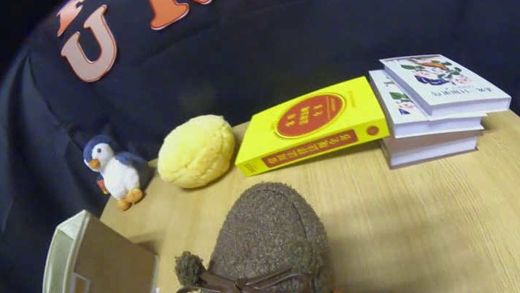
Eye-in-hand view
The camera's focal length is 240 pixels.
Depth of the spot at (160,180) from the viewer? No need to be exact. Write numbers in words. fifty-nine centimetres
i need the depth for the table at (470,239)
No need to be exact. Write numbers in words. eighteen centimetres
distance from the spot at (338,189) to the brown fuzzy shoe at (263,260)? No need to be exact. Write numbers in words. twenty-three centimetres
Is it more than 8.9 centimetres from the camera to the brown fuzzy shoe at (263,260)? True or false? true
